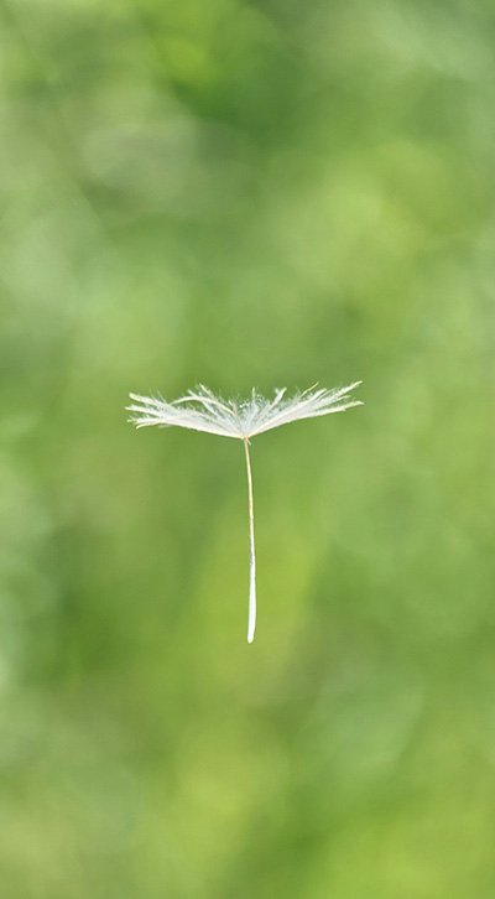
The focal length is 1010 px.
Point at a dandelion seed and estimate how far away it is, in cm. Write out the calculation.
Location: (239, 429)
Edges: (128, 406), (360, 404)
Size in pixels = √((360 − 128)² + (406 − 404)²) = 232 px
Actual size ≈ 2.2 cm
Distance from the camera = focal length × actual size / size in pixels = 1010 × 2.2 / 232 = 9.6 cm
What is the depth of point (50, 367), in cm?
10.9
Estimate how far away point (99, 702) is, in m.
0.110
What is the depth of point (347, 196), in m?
0.114
